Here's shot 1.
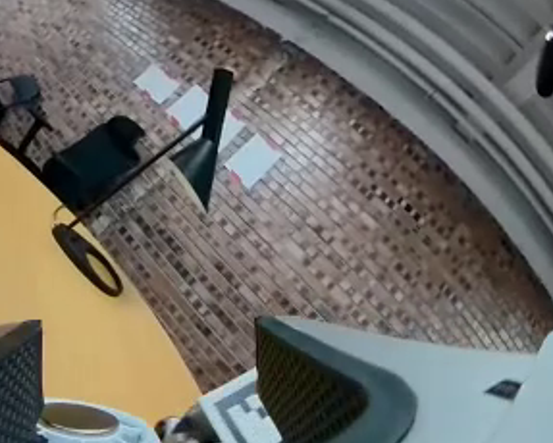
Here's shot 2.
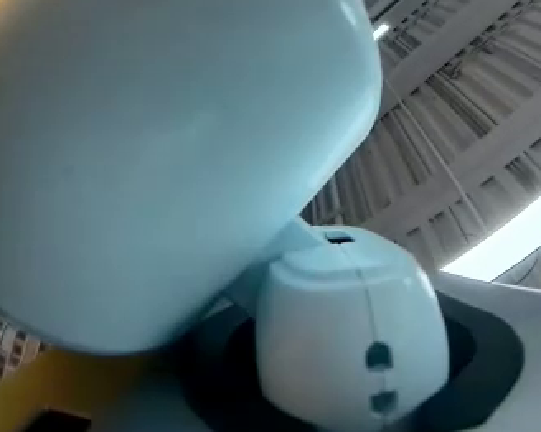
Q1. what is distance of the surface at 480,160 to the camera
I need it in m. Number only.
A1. 1.35

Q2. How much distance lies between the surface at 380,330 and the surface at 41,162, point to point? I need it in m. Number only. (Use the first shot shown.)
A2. 2.43

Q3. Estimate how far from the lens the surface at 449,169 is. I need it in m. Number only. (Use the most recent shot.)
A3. 1.50

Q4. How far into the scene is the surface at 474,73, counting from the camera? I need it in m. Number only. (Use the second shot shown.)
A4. 1.70

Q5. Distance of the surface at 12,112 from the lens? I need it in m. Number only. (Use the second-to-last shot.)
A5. 1.53

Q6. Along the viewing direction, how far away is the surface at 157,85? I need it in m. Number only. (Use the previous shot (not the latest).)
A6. 1.75

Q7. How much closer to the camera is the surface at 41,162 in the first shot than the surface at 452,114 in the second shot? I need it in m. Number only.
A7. 0.30

